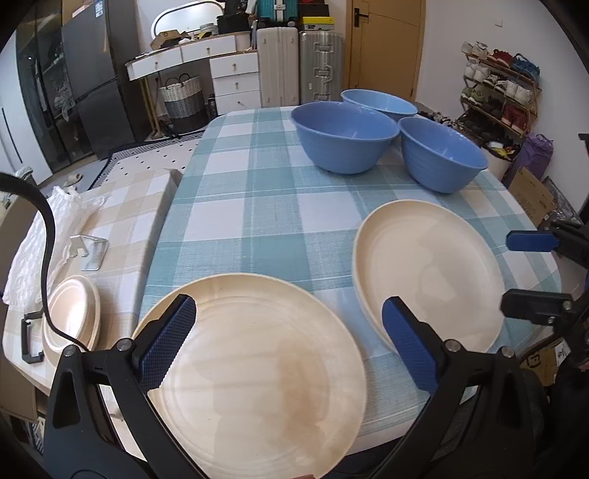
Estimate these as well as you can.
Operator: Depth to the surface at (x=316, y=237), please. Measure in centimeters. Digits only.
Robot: 31.7
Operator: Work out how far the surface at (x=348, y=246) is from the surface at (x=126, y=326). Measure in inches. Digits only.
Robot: 16.4
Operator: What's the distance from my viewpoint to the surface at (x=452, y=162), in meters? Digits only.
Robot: 0.284
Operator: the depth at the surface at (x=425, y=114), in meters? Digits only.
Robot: 1.815
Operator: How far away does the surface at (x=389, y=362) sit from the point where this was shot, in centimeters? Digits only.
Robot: 19.8
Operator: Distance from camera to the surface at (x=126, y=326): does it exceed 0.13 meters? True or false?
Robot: True
